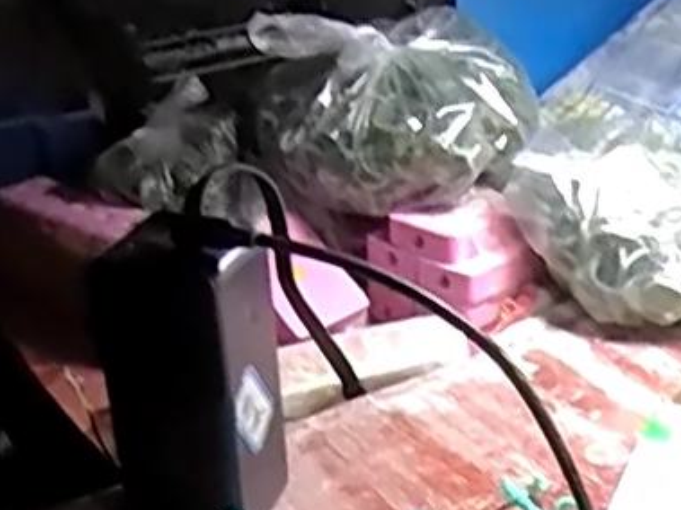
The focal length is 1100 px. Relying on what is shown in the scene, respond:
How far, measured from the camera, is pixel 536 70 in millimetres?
741

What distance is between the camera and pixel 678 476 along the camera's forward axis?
42.5 centimetres

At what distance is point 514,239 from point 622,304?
7.6 cm

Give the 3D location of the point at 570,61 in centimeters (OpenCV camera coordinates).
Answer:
(16.0, -13.4, 75.5)

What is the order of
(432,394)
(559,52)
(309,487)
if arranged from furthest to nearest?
(559,52) → (432,394) → (309,487)

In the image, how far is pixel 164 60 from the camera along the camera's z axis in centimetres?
78.2

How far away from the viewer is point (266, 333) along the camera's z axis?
0.43 m

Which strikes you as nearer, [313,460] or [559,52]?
[313,460]

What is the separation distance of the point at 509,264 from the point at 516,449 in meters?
0.14

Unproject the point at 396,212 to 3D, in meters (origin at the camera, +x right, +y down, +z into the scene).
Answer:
(0.032, -0.024, 0.619)

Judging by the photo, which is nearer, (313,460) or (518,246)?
(313,460)

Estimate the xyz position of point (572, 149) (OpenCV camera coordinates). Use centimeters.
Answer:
(12.3, -5.6, 57.6)

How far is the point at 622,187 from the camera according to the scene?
0.56 m

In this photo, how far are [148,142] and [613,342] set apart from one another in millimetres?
310

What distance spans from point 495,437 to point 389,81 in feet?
0.71

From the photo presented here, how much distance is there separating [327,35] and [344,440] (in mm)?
232

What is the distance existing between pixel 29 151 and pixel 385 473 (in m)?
0.49

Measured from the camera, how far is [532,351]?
22.20 inches

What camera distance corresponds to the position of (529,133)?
613mm

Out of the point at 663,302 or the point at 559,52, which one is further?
the point at 559,52

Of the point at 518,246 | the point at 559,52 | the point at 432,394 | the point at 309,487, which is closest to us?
the point at 309,487

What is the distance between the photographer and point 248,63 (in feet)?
2.66

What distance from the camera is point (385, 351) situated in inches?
22.47
